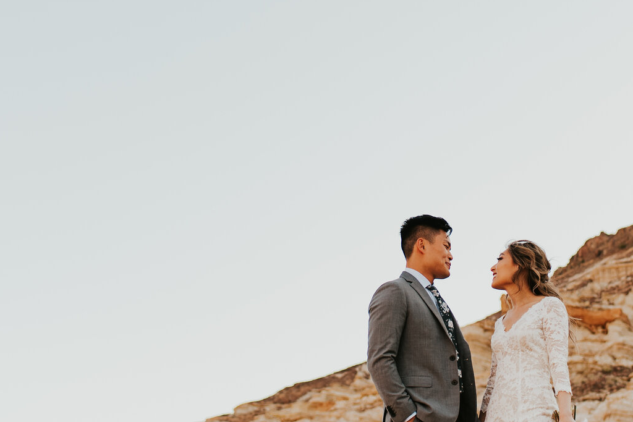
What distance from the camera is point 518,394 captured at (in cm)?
624

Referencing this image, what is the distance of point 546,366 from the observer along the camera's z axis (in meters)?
6.21

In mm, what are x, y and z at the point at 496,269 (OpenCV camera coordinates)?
(1121, 367, 6500)

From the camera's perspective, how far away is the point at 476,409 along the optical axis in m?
6.95

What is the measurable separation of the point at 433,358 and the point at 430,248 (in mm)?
754

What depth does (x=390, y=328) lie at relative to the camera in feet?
20.7

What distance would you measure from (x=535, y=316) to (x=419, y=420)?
3.04 feet

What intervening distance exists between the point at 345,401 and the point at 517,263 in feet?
97.8

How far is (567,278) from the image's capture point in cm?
5944

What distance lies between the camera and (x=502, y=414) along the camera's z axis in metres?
6.33

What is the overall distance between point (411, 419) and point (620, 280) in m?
40.5

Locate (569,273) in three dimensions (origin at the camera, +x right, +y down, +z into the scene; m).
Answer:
(16.68, 4.14, 68.50)

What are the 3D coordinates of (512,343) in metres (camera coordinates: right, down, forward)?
(1.17, 0.79, 6.25)

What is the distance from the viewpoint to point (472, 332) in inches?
1319

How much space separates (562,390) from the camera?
19.9ft

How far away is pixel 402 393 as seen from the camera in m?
6.17
